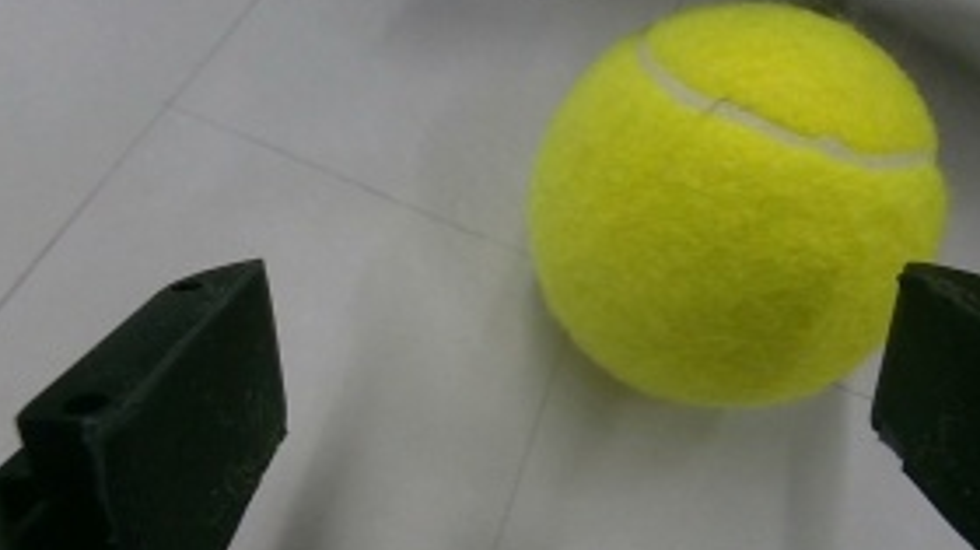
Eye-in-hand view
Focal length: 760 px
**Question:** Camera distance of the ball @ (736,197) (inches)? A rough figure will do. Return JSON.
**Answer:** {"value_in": 4}

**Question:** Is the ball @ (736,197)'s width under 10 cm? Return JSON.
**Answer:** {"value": true}

